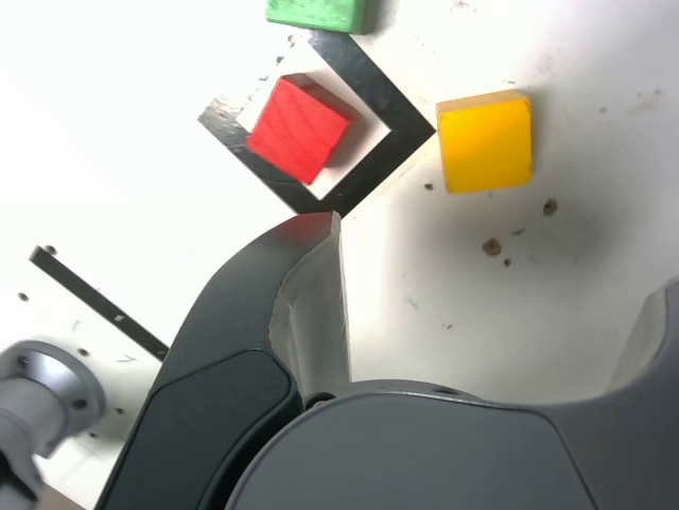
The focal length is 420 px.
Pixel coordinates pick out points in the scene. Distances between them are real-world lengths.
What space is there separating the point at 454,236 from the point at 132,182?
21.7cm

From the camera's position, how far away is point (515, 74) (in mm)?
214

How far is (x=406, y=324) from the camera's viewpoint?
0.293m

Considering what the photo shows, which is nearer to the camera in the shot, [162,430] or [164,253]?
[162,430]

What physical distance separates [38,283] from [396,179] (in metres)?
0.302

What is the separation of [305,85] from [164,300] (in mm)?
203

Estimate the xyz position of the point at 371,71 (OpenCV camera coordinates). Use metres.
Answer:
(0.019, -0.100, 0.225)

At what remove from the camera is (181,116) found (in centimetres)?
25.4

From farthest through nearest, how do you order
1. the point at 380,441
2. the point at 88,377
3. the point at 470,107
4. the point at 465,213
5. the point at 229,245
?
the point at 88,377, the point at 229,245, the point at 465,213, the point at 470,107, the point at 380,441

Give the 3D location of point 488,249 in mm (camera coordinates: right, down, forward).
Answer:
(95, -4, 258)

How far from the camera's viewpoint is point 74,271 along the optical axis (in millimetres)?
325

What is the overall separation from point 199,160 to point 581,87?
22.2 centimetres

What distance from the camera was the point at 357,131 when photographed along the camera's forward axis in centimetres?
24.1

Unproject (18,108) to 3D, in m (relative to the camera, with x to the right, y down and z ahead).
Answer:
(-0.210, -0.097, 0.271)

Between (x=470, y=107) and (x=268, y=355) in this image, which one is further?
(x=470, y=107)

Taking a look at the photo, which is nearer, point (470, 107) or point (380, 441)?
point (380, 441)

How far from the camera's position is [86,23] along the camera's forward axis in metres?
0.239

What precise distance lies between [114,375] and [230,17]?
0.314 m

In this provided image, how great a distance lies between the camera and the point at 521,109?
0.183 meters

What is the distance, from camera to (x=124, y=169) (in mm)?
277

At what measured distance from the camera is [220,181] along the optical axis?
0.883ft

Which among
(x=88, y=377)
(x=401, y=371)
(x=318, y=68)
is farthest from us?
(x=88, y=377)

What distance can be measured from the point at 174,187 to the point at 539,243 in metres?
0.237
